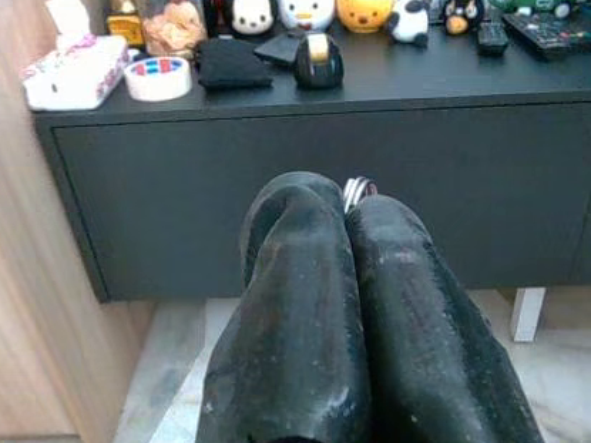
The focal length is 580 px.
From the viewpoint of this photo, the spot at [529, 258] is 35 inches away.
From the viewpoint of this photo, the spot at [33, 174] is 32 inches away.
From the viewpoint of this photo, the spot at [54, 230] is 33 inches away.
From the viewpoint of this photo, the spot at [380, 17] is 39 inches away.
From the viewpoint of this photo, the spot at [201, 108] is 31 inches away.
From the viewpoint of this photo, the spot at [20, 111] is 31 inches away.
